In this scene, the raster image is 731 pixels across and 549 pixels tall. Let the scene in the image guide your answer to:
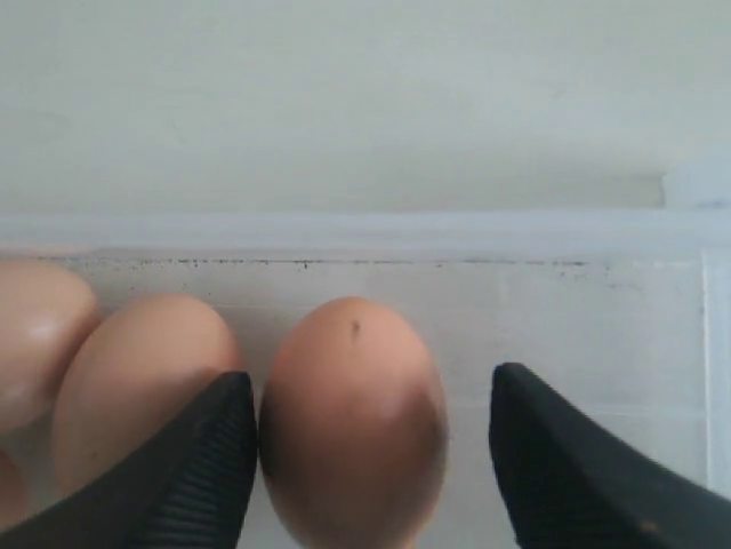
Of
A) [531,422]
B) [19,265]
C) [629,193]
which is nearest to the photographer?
[531,422]

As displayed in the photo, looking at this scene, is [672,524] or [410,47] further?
[410,47]

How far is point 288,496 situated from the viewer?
0.112m

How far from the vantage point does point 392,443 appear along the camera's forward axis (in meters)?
0.108

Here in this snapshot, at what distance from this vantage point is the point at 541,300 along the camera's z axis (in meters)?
0.158

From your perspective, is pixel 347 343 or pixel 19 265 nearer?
pixel 347 343

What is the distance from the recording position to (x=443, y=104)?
165 millimetres

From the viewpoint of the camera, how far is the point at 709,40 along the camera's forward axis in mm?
156

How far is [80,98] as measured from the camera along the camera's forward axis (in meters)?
0.176

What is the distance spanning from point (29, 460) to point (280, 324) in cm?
8.1

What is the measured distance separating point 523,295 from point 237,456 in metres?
0.090

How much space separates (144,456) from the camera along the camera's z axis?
0.084 metres

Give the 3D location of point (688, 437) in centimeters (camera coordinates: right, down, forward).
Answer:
(8.6, 4.9, 15.1)

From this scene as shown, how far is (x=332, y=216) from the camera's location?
165 millimetres

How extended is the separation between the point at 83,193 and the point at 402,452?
0.126 m

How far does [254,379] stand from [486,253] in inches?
2.99

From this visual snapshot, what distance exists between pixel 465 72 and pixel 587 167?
0.044 metres

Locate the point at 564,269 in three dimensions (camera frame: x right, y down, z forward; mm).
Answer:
(56, 5, 158)

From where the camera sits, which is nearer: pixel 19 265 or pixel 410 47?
pixel 19 265

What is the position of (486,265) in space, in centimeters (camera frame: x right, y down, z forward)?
(3.5, 0.4, 16.0)

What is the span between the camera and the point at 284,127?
169mm

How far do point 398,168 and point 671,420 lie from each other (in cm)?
10.1

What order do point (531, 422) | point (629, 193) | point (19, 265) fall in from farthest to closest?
point (629, 193) → point (19, 265) → point (531, 422)
